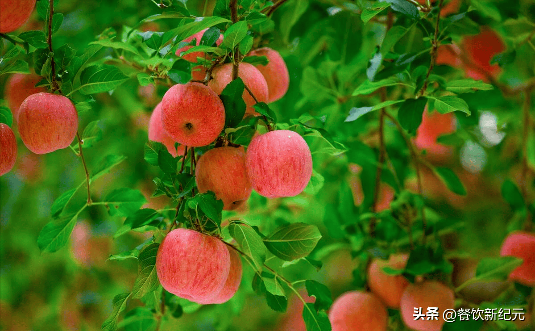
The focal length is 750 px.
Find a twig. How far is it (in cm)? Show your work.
Pixel: (85, 167)
Edge pixels: (77, 132), (90, 205)
Apparent span = √((90 − 77)² + (205 − 132)²) = 74 px
Physical span ≈ 8.9 cm
Distance = focal length × physical span ÷ apparent span = 750 × 8.9 ÷ 74 = 90.2 cm
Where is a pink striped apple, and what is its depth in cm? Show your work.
Pixel: (279, 164)
Edge pixels: (274, 131), (284, 196)
Apparent span = √((284 − 274)² + (196 − 131)²) = 66 px
Physical span ≈ 7.3 cm
Distance = focal length × physical span ÷ apparent span = 750 × 7.3 ÷ 66 = 83.0 cm
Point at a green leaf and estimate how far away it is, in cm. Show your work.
Pixel: (293, 241)
Edge pixels: (267, 247), (320, 233)
Apparent span = √((320 − 267)² + (247 − 233)²) = 55 px
Physical span ≈ 6.4 cm
Distance = focal length × physical span ÷ apparent span = 750 × 6.4 ÷ 55 = 87.3 cm
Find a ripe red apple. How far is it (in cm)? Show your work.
Pixel: (192, 265)
Edge pixels: (161, 243), (224, 286)
Apparent span = √((224 − 161)² + (286 − 243)²) = 76 px
Physical span ≈ 8.2 cm
Distance = focal length × physical span ÷ apparent span = 750 × 8.2 ÷ 76 = 80.9 cm
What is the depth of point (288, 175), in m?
0.82
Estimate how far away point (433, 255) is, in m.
1.11
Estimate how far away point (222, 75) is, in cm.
85.1
